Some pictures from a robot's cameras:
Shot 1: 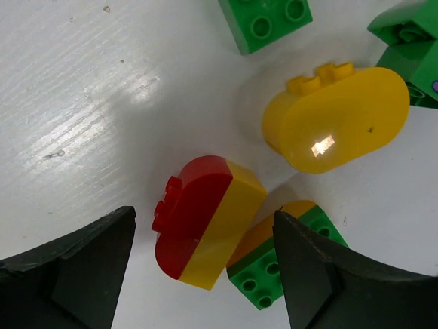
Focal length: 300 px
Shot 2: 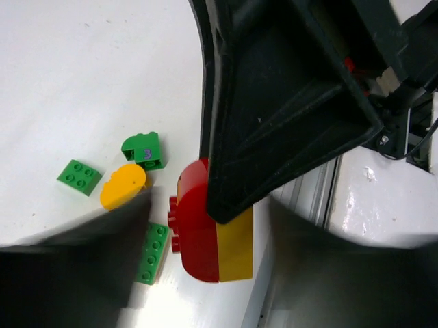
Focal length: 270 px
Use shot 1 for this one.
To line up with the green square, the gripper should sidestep right.
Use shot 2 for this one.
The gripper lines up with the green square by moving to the left.
